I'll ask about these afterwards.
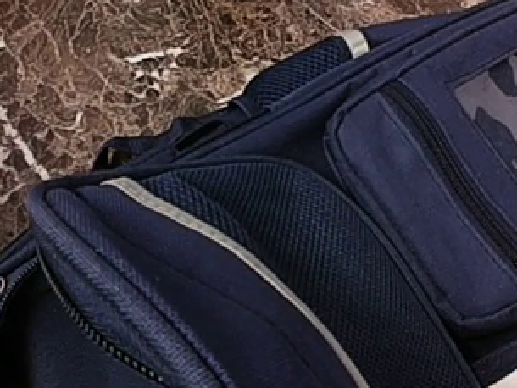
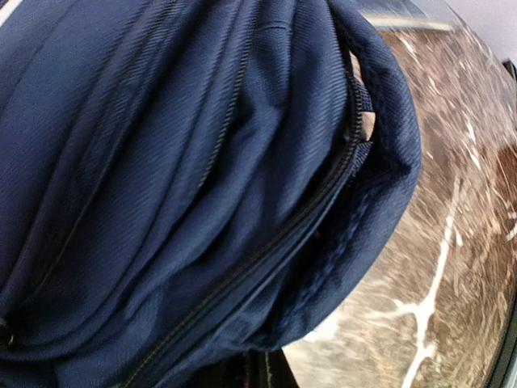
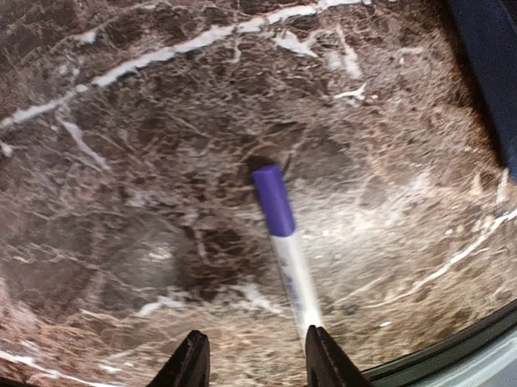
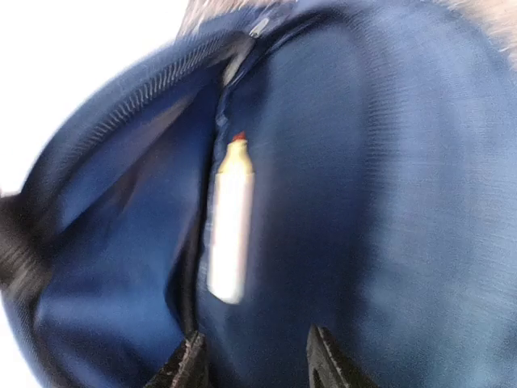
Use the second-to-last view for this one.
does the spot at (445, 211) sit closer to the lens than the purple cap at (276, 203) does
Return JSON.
{"estimate": false}
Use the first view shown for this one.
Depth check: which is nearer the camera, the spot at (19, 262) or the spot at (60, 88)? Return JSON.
{"estimate": "spot at (19, 262)"}
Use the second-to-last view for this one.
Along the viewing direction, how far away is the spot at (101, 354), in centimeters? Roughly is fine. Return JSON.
{"estimate_cm": 13}
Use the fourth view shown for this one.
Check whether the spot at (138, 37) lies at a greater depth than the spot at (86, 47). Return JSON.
{"estimate": true}
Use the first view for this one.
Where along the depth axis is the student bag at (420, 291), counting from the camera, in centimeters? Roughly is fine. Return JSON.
{"estimate_cm": 21}
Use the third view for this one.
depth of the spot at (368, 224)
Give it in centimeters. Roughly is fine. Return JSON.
{"estimate_cm": 13}
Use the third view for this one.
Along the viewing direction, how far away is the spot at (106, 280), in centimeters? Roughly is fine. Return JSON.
{"estimate_cm": 12}
